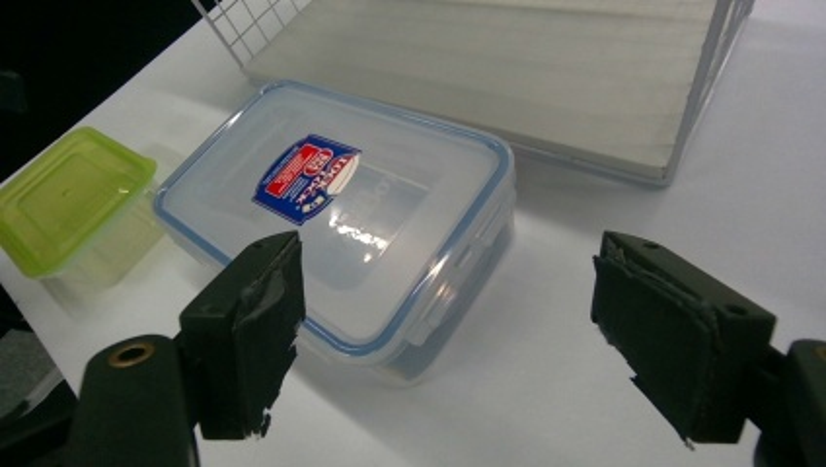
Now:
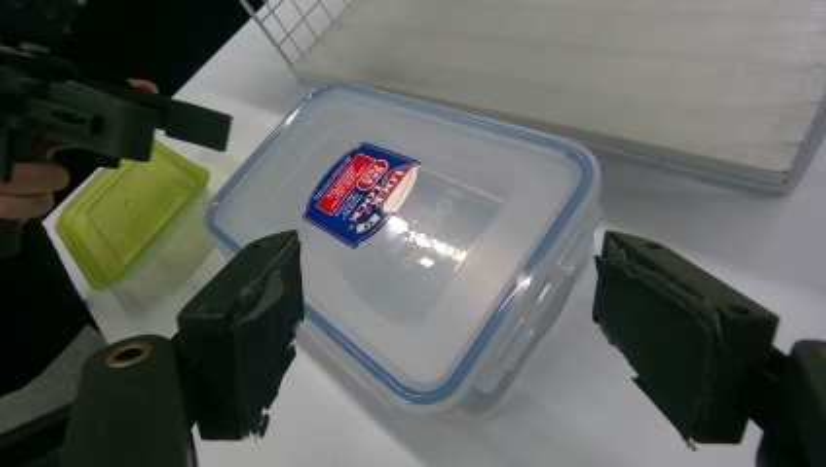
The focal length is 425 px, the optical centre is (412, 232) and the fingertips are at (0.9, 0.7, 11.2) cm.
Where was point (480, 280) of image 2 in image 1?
[410, 251]
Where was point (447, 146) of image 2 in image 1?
[385, 139]
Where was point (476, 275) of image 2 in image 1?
[406, 247]
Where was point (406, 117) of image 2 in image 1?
[350, 113]
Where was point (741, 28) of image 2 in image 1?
[634, 51]
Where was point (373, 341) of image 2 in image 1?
[314, 305]
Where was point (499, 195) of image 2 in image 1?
[426, 183]
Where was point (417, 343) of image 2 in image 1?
[354, 305]
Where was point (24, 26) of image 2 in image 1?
out of view
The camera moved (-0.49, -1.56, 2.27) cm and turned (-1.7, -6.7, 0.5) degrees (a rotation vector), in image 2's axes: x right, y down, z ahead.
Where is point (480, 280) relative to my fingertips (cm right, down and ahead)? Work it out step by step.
In image 1: (410, 251)
Lens distortion: small
With the camera's turn undone = (410, 251) rotated by (1.7, 6.7, -0.5) degrees = (460, 238)
Disparity in y = 238 - 280 = -42 px
Pixels from centre = 238 - 232 = 6 px
Depth = (focal length * move down - pixels from centre * move ahead) / disparity = (425 * (-1.56) - 6 * 2.27) / (-42) = (-663 - 13.62) / (-42) = -676.62 / (-42) = 16.1 cm
Right of the camera = (x - centre x) * depth / focal length = (480 - 412) * 16.1 / 425 = 2.6 cm
Down from the camera = (y - centre y) * depth / focal length = (280 - 232) * 16.1 / 425 = 1.8 cm
Offset = (right, down, depth) - fingertips = (2.6, 1.8, 16.1) - (0.9, 0.7, 11.2) = (1.7, 1.1, 4.9) cm
Would the fingertips close on that exact spot? no
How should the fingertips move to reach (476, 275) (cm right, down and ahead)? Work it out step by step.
In image 1: (406, 247)
Lens distortion: small
With the camera's turn undone = (406, 247) rotated by (1.7, 6.7, -0.5) degrees = (456, 234)
Disparity in y = 234 - 275 = -41 px
Pixels from centre = 234 - 232 = 2 px
Depth = (focal length * move down - pixels from centre * move ahead) / disparity = (425 * (-1.56) - 2 * 2.27) / (-41) = (-663 - 4.54) / (-41) = -667.54 / (-41) = 16.3 cm
Right of the camera = (x - centre x) * depth / focal length = (476 - 412) * 16.3 / 425 = 2.5 cm
Down from the camera = (y - centre y) * depth / focal length = (275 - 232) * 16.3 / 425 = 1.6 cm
Offset = (right, down, depth) - fingertips = (2.5, 1.6, 16.3) - (0.9, 0.7, 11.2) = (1.6, 0.9, 5.1) cm
Would the fingertips close on that exact spot? no
